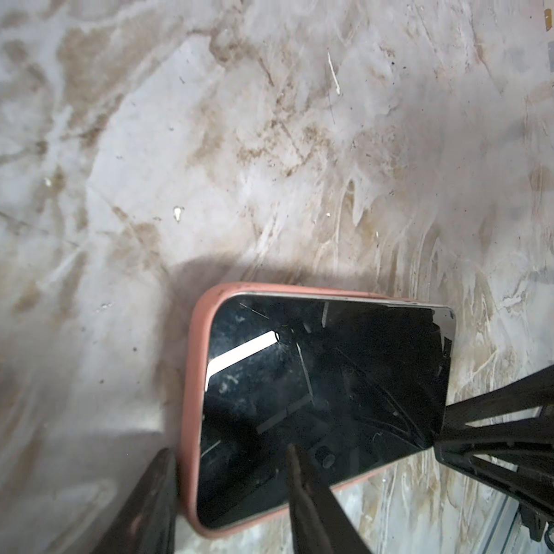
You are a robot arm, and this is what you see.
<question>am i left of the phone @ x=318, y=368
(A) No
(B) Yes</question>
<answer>(B)</answer>
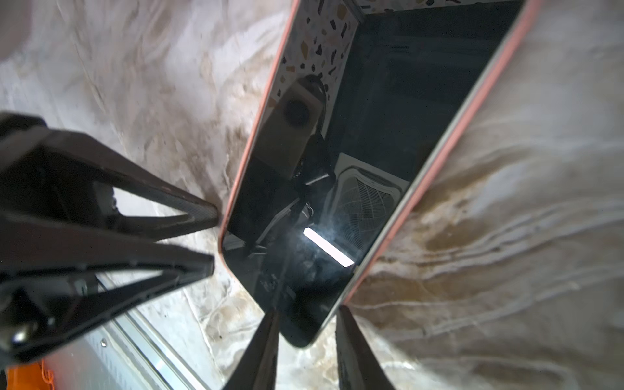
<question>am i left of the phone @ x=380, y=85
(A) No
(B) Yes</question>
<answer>(B)</answer>
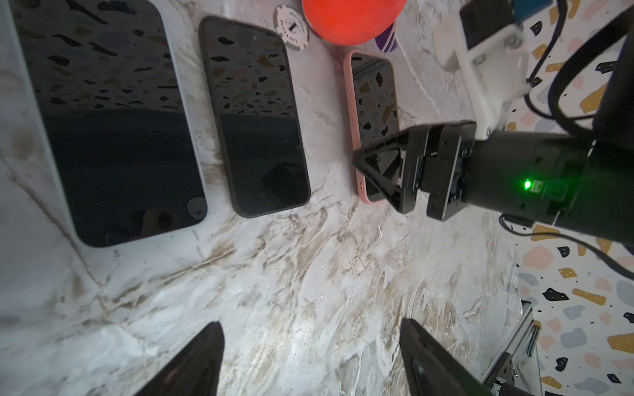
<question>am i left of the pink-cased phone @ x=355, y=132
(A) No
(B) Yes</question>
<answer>(B)</answer>
